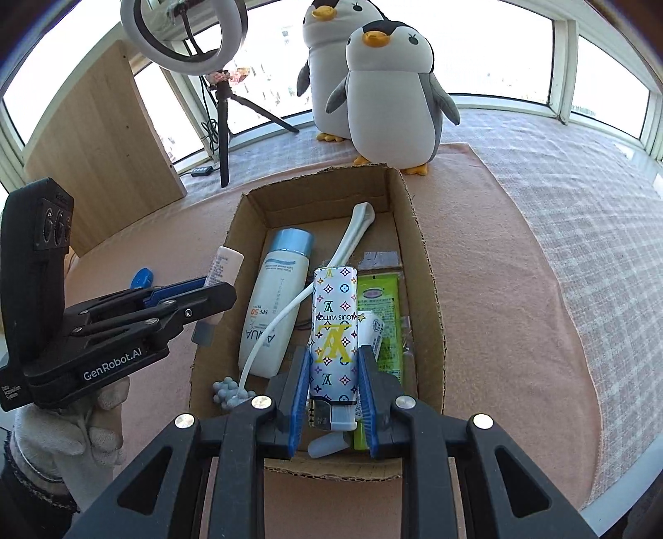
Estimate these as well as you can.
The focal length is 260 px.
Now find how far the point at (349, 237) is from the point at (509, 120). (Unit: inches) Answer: 20.0 inches
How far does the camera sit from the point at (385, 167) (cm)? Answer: 23.1 centimeters
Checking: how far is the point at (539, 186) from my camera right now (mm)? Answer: 260 millimeters
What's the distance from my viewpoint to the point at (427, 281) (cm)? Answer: 16.8 centimeters
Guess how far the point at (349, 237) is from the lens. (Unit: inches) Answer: 9.2 inches
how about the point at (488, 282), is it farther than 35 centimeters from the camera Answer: no
